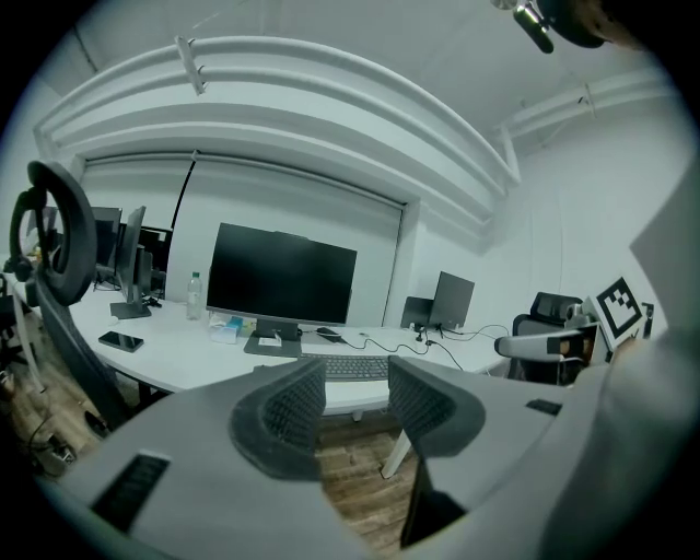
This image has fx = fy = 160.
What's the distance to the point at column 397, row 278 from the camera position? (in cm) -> 133.0 centimetres
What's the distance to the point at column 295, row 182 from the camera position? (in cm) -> 107.5 centimetres
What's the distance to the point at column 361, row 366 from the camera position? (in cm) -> 54.8 centimetres
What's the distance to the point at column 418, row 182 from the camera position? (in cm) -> 121.6 centimetres
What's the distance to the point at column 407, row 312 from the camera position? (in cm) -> 114.6 centimetres
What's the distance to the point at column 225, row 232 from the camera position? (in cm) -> 49.9 centimetres
